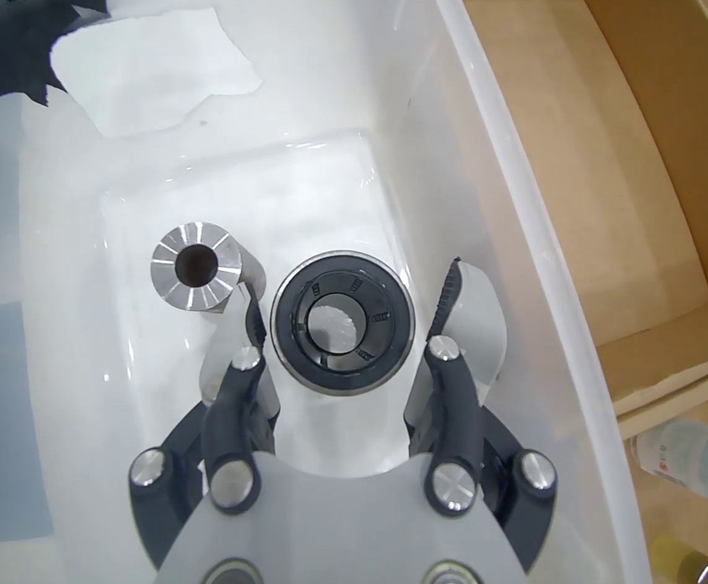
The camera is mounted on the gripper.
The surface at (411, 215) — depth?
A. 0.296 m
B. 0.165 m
B. 0.165 m
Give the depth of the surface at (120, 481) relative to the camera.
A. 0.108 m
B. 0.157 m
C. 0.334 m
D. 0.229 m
B. 0.157 m
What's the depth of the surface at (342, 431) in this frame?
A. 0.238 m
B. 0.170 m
B. 0.170 m
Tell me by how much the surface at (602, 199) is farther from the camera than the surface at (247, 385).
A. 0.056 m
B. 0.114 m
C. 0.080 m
B. 0.114 m
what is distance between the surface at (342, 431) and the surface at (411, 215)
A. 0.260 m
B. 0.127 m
B. 0.127 m
